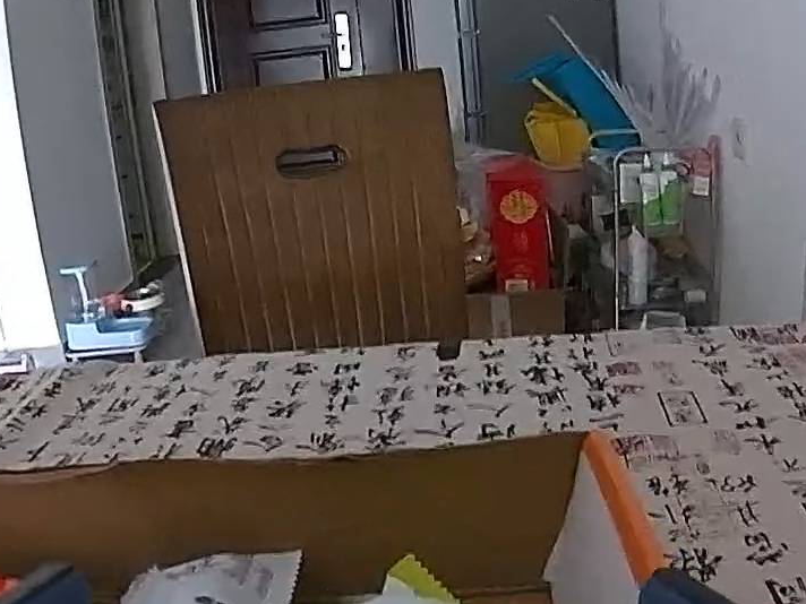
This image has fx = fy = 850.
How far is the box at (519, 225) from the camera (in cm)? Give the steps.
Physical size ≈ 30.1 cm
Edge pixels: (513, 156), (525, 291)
Size in the image = sqrt((525 - 513)^2 + (291 - 156)^2) = 136 px
Depth = focal length * physical size / size in the image = 850 * 30.1 / 136 = 188.1 cm
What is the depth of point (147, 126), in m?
3.719
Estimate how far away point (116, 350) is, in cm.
277.9
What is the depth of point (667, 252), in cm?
188.2
